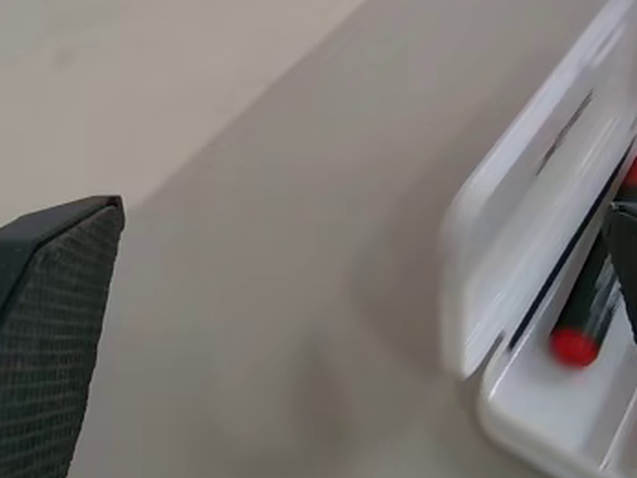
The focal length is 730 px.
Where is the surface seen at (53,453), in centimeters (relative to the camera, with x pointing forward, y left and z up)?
(7.7, 2.8, -2.2)

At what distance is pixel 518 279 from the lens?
0.266 meters

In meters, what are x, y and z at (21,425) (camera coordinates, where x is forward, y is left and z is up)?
(0.069, 0.028, -0.017)

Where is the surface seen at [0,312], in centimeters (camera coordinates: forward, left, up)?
(6.6, 2.9, -0.7)

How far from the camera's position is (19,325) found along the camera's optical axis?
0.068 metres

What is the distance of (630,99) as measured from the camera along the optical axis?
31.9 centimetres

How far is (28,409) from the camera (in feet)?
0.232

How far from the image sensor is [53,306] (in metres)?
0.076

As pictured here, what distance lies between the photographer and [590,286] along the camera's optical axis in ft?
0.927

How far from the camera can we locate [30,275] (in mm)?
70

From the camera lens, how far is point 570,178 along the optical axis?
28.5 cm

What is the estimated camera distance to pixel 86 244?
8.7 centimetres
